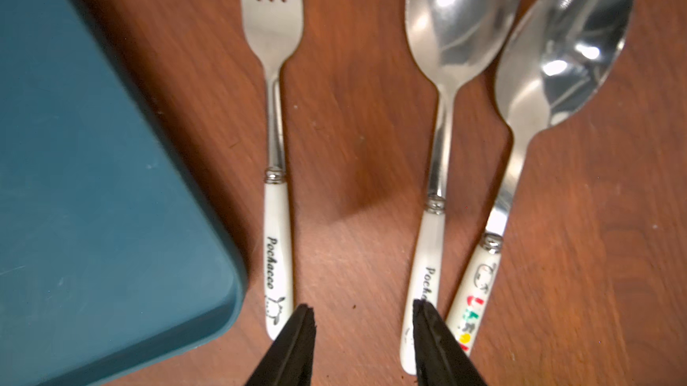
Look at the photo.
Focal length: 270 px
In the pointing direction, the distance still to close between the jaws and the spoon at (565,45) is thirty-two millimetres.
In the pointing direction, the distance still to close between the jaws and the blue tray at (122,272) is thirty-three millimetres.
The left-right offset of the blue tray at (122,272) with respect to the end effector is one hundred twenty-three millimetres left.
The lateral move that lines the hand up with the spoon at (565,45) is sixty-three millimetres right.
